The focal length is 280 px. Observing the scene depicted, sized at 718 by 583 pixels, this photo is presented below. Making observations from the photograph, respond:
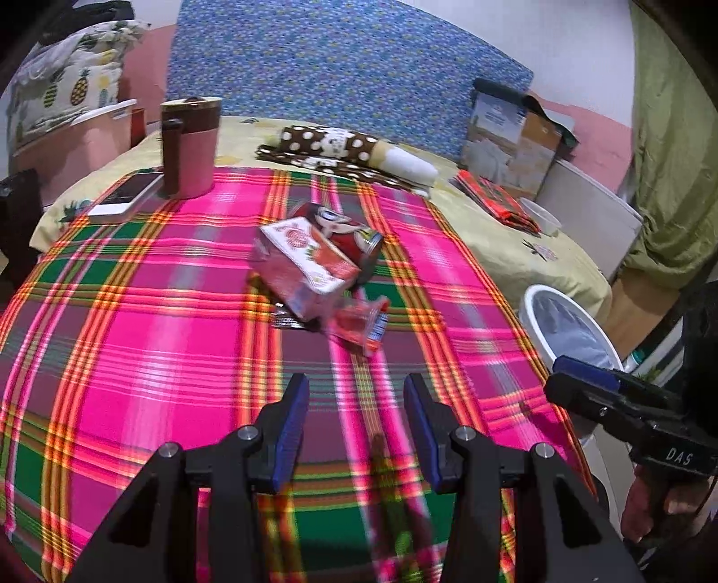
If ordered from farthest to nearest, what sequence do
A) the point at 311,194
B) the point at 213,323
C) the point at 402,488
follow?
the point at 311,194 → the point at 213,323 → the point at 402,488

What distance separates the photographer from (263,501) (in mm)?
113

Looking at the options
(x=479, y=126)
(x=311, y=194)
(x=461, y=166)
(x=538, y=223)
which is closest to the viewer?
(x=311, y=194)

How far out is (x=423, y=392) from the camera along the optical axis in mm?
102

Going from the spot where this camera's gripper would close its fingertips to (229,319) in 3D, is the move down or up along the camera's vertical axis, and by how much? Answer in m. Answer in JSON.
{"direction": "up", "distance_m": 0.028}

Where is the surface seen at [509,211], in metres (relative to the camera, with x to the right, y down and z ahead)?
(0.516, -0.330, 0.785)

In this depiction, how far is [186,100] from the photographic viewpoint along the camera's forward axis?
226 mm

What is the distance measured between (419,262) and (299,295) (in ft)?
0.566

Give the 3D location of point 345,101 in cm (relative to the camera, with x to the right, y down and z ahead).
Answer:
(-4.8, -101.7, 107.1)

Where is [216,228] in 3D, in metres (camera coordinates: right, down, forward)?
(-0.150, -0.088, 0.266)

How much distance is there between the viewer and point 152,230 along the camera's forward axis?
9.32 inches

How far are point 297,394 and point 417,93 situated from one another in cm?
152.3

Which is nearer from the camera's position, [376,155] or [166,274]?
[166,274]

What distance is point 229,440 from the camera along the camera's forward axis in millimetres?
71

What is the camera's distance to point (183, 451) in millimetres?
64

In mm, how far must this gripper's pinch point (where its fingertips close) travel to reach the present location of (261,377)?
70

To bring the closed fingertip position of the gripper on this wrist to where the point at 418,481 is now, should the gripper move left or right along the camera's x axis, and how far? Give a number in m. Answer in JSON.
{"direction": "right", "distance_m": 0.038}

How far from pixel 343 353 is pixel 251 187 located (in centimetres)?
29.8

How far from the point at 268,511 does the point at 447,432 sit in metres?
0.103

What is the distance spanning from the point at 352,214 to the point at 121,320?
0.299 m

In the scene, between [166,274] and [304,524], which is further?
[166,274]

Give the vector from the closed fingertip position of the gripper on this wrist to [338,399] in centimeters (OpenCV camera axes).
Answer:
(-1.0, 2.2, 4.0)

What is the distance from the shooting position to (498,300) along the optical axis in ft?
1.011

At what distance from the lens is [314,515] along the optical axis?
114 mm

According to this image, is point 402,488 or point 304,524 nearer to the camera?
point 304,524

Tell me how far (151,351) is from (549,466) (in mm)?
218

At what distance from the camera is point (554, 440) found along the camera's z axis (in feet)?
0.586
